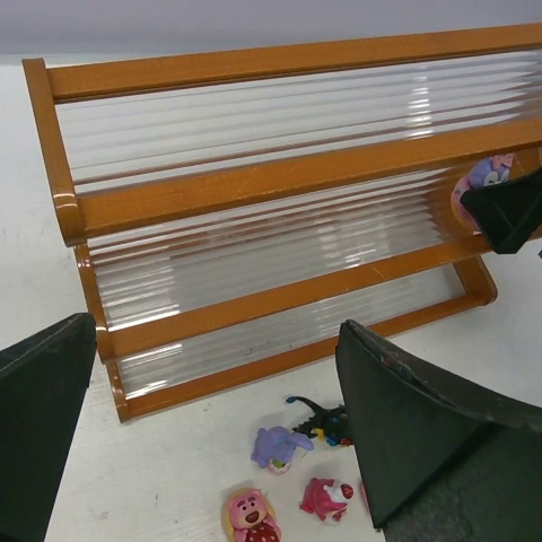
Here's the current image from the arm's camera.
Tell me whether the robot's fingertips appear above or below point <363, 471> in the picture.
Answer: In the picture, the robot's fingertips are above point <363, 471>.
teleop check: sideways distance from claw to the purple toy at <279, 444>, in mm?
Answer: It comes to 53 millimetres to the right.
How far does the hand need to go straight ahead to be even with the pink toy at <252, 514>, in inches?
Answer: 0.4 inches or so.
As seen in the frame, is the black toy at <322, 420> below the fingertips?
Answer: Yes.
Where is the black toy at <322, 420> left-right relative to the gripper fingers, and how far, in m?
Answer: It's 0.103 metres to the right.
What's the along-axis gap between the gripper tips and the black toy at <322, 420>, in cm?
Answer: I'd say 10.0 centimetres.
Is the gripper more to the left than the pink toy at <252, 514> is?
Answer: Yes.
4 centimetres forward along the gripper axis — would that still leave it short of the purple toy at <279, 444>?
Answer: Yes.
